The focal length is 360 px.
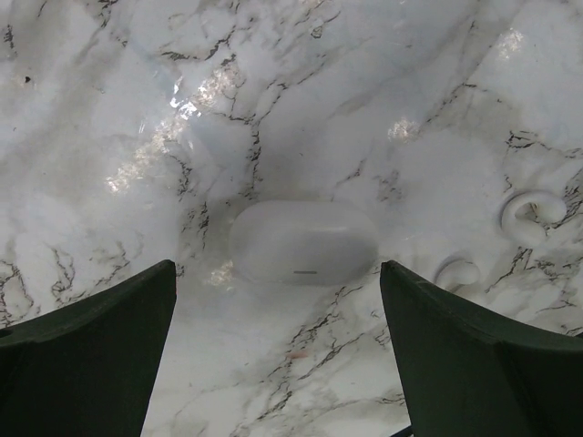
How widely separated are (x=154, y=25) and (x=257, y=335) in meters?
0.15

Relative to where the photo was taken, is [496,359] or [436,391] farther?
[436,391]

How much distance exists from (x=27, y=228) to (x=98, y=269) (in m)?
0.04

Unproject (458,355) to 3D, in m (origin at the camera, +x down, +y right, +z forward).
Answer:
(0.030, 0.037, 0.080)

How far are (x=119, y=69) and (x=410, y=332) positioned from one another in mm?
148

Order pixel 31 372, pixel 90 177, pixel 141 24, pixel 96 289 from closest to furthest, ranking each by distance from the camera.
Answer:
pixel 31 372
pixel 141 24
pixel 90 177
pixel 96 289

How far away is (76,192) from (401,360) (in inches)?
6.09

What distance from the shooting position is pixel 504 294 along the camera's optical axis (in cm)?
19.0

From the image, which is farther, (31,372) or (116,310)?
(116,310)

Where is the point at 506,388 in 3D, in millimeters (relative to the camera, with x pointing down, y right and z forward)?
(29, 37, 62)

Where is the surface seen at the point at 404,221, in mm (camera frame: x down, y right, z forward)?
(-1, 53, 172)

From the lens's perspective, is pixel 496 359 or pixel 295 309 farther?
pixel 295 309

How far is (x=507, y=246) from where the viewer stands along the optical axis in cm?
17.9

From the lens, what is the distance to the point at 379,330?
0.643ft

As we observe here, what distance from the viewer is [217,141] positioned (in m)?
0.15

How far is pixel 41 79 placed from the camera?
0.14 metres

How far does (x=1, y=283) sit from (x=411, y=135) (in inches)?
8.34

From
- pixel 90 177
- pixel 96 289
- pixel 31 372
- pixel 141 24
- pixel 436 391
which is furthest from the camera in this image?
pixel 96 289

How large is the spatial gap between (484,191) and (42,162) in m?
0.20

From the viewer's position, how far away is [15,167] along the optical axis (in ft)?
0.51

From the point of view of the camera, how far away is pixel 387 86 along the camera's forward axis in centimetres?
14.9

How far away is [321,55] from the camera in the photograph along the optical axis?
144mm

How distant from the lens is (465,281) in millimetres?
179
